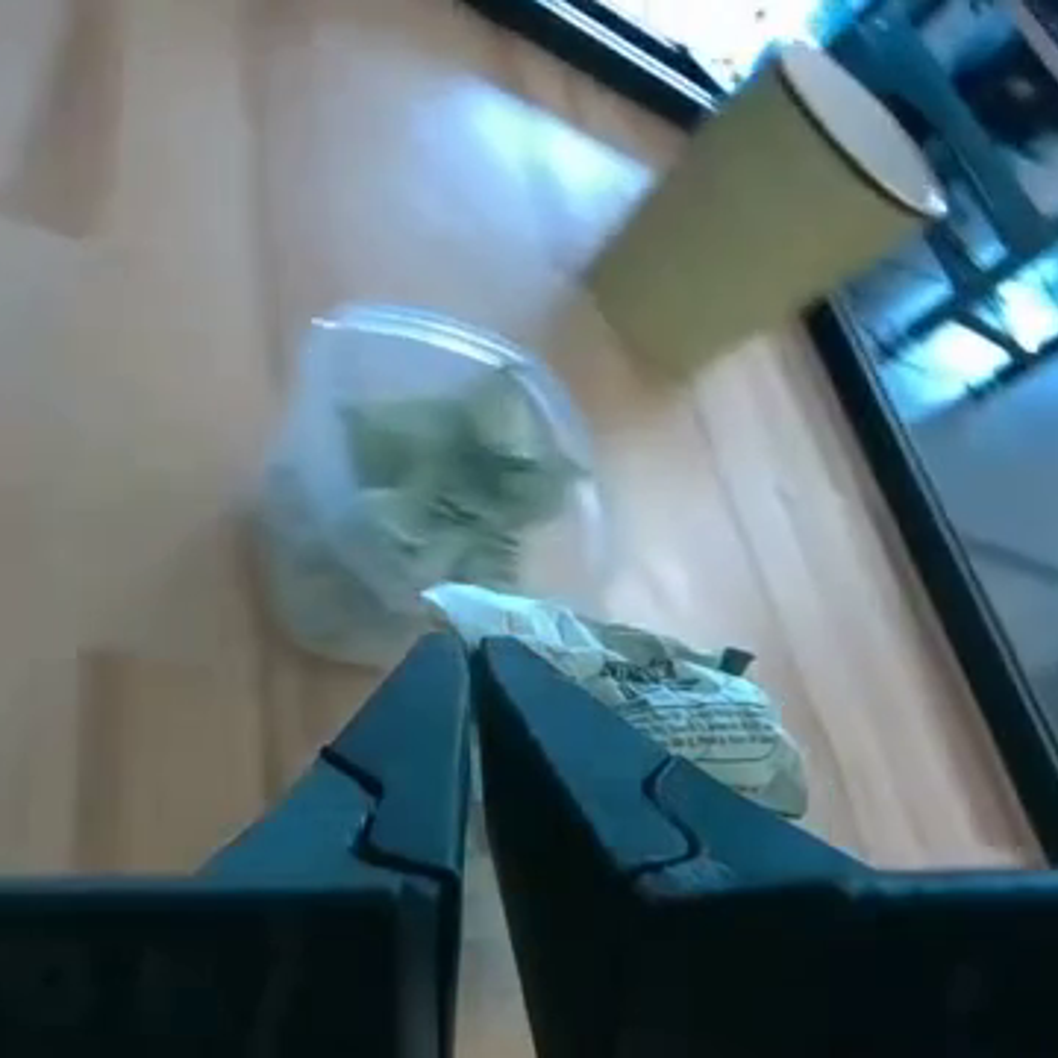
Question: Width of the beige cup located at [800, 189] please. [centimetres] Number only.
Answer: 8

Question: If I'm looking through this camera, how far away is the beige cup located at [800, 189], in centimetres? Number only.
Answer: 36

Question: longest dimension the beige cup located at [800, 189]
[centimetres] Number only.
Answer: 14

